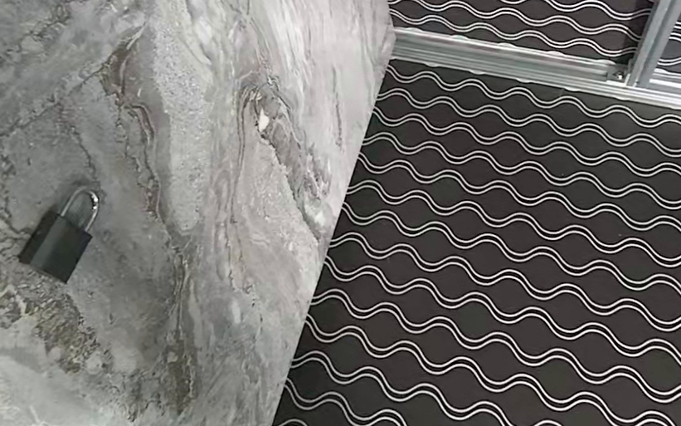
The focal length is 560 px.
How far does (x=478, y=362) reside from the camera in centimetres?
74.2

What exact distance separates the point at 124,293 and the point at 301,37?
0.950 ft

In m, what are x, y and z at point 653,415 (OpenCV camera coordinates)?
(0.378, 0.226, 0.657)

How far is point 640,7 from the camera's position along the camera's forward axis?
2.289 feet

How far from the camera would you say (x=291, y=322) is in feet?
2.375

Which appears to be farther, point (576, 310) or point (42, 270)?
point (576, 310)

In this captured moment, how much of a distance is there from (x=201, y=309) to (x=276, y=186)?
14.1 centimetres

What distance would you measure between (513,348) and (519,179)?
23.2cm

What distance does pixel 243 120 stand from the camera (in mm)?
509

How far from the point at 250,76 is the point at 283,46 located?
0.062 meters

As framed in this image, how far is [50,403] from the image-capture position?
38.6 centimetres

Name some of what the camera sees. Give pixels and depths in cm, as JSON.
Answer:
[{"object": "dark padlock", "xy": [57, 242], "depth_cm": 34.0}]

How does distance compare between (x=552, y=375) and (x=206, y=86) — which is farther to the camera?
(x=552, y=375)

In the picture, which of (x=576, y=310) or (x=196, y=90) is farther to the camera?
(x=576, y=310)

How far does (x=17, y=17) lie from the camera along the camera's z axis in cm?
29.0

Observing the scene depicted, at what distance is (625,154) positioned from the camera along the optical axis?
790mm

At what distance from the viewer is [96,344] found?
40.9 centimetres

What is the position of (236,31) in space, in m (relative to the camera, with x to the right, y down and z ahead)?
(-0.083, -0.142, 0.463)
